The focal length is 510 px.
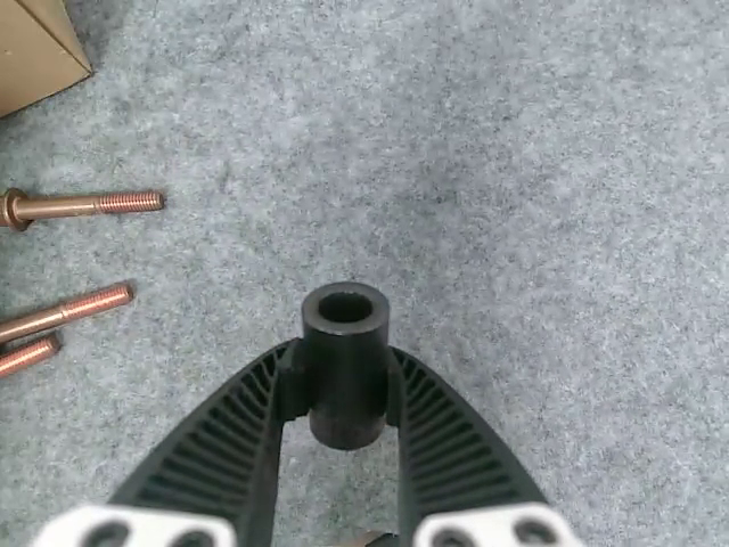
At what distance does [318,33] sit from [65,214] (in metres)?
0.156

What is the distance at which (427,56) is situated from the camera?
0.269m

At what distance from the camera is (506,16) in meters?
0.273

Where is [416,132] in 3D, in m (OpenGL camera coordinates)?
(0.021, 0.072, -0.262)

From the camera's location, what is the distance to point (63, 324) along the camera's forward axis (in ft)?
0.800

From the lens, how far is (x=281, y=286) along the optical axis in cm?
24.8

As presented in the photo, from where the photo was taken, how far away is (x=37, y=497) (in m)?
0.230

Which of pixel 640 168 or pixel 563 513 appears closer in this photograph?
pixel 563 513

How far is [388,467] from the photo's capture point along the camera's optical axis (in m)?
0.233

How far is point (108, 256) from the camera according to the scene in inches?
9.85

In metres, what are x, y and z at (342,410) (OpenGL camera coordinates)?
(-0.008, -0.033, -0.124)

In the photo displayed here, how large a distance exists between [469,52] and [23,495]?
0.302 meters

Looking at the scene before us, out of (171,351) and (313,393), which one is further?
(171,351)

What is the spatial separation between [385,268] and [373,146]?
0.063 meters

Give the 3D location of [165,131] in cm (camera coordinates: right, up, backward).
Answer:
(-10.6, 7.2, -26.2)

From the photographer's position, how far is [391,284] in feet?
0.815

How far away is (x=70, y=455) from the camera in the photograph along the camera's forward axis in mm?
234

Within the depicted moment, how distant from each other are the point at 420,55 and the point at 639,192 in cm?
13.1

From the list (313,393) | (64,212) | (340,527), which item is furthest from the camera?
(64,212)

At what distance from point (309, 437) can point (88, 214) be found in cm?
15.3

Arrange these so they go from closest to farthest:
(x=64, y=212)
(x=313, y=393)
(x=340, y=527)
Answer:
(x=313, y=393), (x=340, y=527), (x=64, y=212)

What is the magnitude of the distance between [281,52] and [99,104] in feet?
0.318
